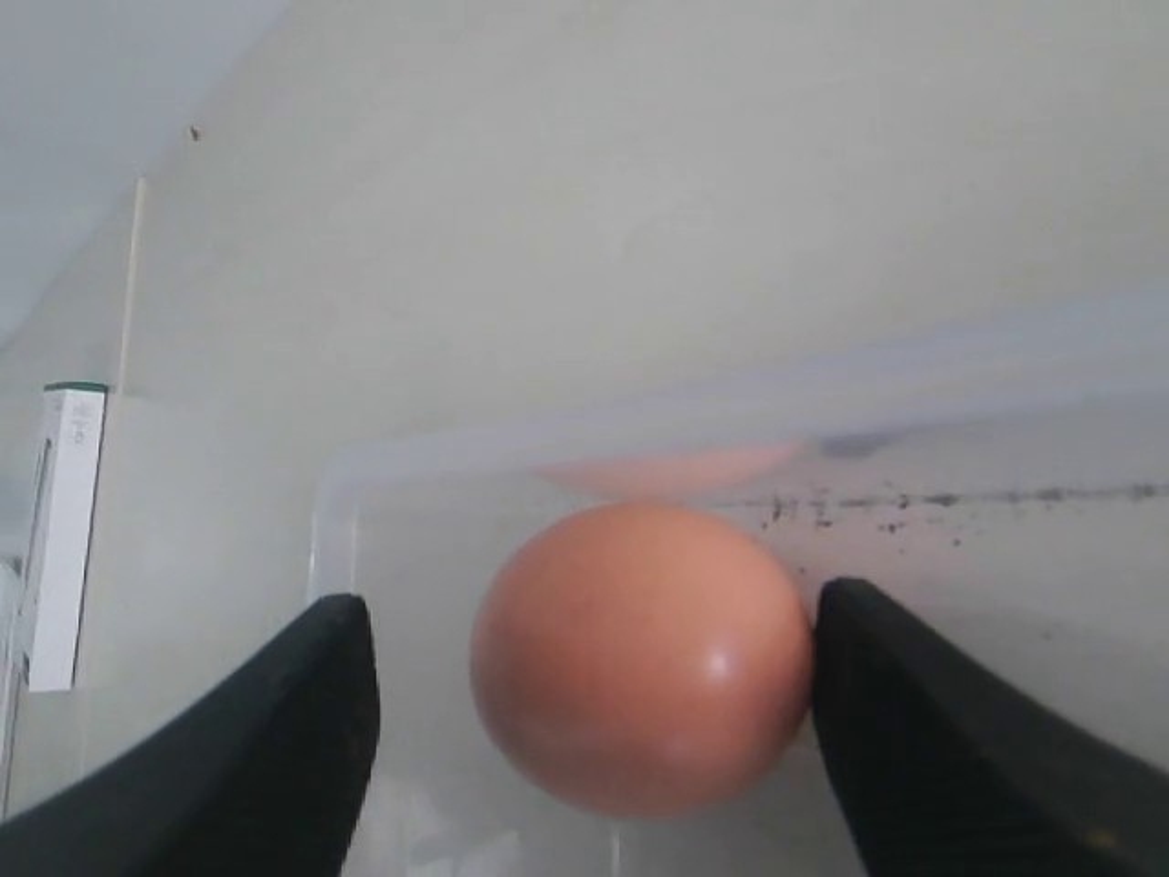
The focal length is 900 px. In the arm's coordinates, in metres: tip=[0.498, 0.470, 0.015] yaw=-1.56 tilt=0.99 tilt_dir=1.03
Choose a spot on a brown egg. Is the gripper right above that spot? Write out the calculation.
Brown egg: at (643, 640)
Where the gripper would land: (593, 656)
Gap right in the image ≈ 0.016 m
Gap up in the image ≈ 0.005 m
Image right, in the arm's axes = (cos(yaw), sin(yaw)) = (cos(-1.56), sin(-1.56)) = (0.011, -1.000)
Image up, in the arm's axes = (-sin(yaw), cos(yaw)) = (1.000, 0.011)
Move = gap right · image right + gap up · image up = 0.016 · (0.011, -1.000) + 0.005 · (1.000, 0.011) = (0.005, -0.016) m
New position = tip + move = (0.498, 0.470) + (0.005, -0.016) = (0.503, 0.454) m
Distance to move = √(0.005² + (-0.016)²) = 0.017 m
Lined up (within 0.02 m)? 0.017 < 0.02, so yes
